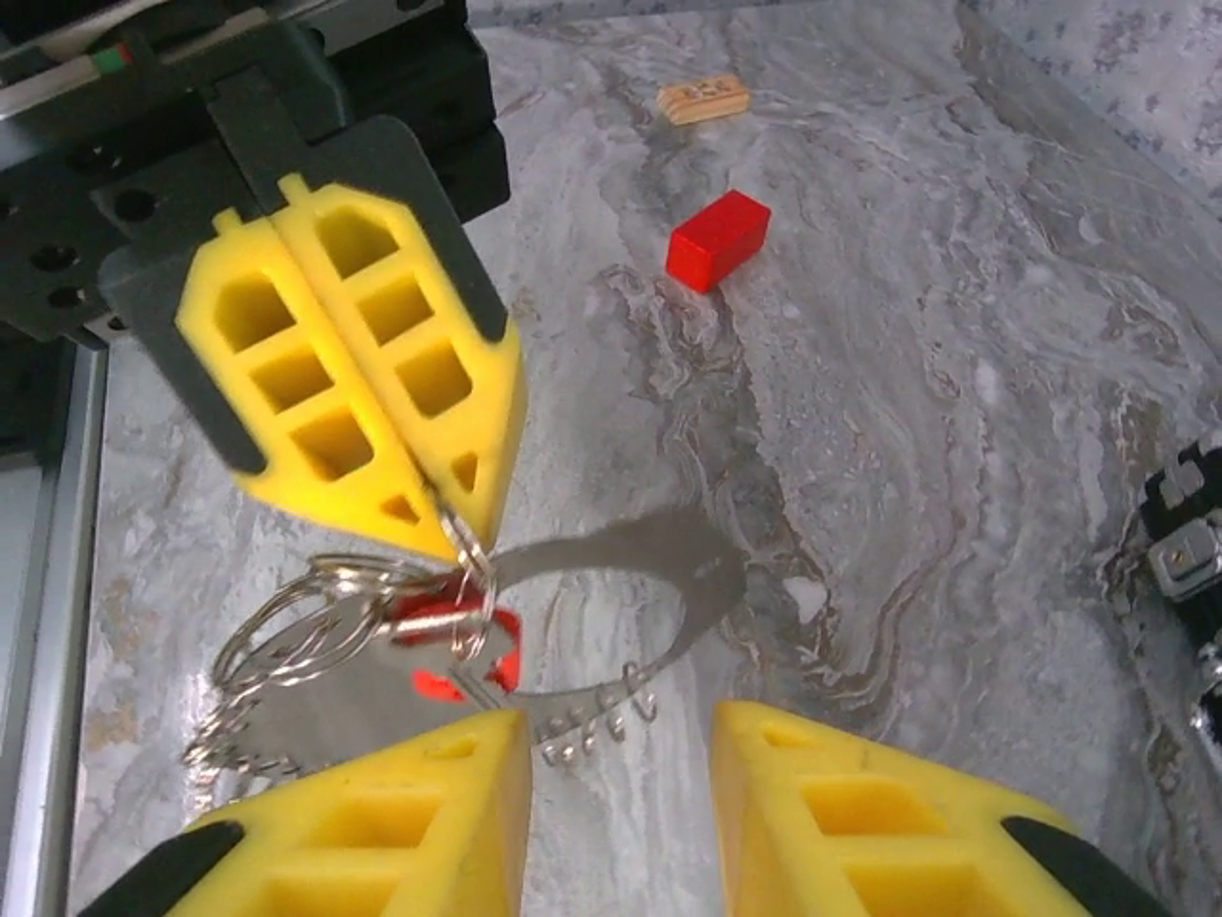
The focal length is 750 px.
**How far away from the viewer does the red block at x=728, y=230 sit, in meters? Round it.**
Approx. 0.42m.

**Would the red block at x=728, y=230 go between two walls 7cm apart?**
Yes.

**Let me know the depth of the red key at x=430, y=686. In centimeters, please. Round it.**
Approx. 12cm.

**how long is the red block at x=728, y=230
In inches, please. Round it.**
Approx. 3in.

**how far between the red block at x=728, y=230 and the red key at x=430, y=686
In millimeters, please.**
Approx. 358mm.

